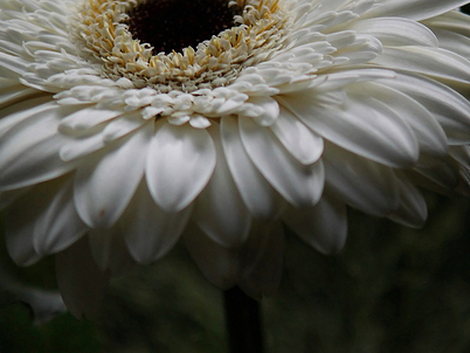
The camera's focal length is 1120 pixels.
What's the range from the camera to the dark brown flower center, in cm? Say it as you would aloud.

twenty centimetres

